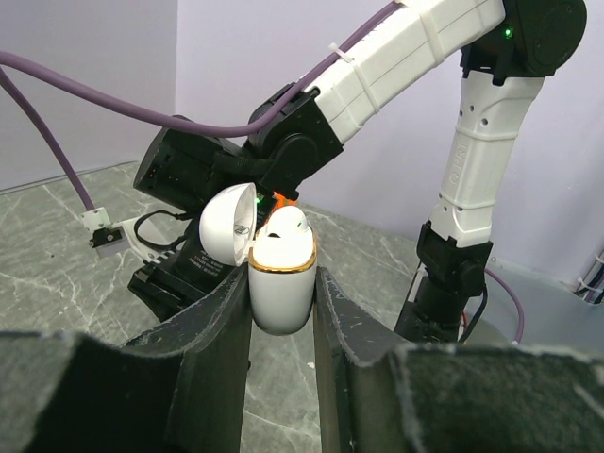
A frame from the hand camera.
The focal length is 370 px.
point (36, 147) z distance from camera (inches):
28.3
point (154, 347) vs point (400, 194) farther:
point (400, 194)
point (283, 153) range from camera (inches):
11.7
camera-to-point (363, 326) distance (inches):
3.4
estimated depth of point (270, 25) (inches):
31.0
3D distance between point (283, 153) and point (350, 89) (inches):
3.1
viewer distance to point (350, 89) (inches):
12.0
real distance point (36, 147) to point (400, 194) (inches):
29.3
